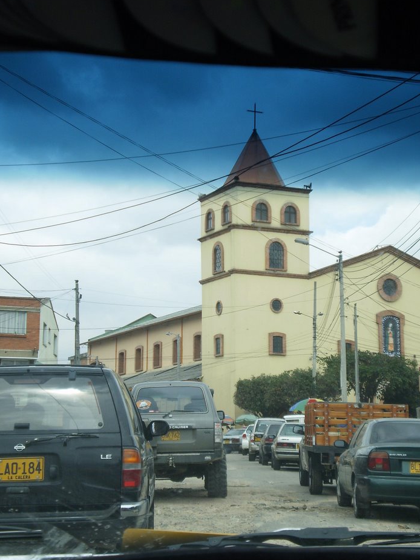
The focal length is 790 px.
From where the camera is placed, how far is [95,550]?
4357 mm

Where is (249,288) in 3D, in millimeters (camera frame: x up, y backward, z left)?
(-472, -43940, -2173)

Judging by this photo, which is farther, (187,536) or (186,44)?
(186,44)

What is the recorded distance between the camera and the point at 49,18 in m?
4.88

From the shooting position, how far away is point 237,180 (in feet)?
30.1

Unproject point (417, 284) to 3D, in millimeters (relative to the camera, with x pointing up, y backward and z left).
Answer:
(-148, -24098, -6351)

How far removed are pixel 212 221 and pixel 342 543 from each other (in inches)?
394

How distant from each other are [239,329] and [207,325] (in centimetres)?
510

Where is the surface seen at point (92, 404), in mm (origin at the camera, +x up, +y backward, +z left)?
(-917, -5844, 865)

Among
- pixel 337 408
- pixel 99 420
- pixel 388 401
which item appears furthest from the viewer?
pixel 388 401

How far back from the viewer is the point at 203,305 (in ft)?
165

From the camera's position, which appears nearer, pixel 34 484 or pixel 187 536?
pixel 187 536

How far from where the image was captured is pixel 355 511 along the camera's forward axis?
29.7ft

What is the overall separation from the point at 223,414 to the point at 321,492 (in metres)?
2.13

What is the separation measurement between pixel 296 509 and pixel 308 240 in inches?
134

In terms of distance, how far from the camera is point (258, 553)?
3161mm

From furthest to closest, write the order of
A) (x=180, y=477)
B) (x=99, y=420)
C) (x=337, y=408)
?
(x=337, y=408) > (x=180, y=477) > (x=99, y=420)

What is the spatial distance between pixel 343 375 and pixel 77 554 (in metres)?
31.6

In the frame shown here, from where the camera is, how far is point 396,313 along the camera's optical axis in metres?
34.5

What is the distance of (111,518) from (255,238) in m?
23.8

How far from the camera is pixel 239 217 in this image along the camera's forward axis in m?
15.8

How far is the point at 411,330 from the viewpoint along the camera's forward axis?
4182 cm

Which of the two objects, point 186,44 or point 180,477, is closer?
point 186,44
